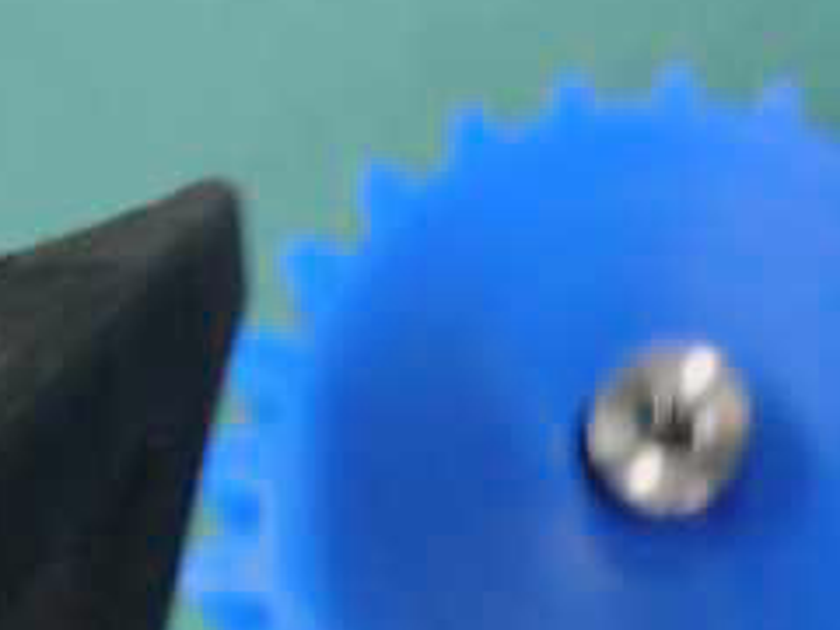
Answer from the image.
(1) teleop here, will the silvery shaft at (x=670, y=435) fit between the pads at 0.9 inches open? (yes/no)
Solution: yes
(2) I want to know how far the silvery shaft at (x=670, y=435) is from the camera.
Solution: 6.7 inches
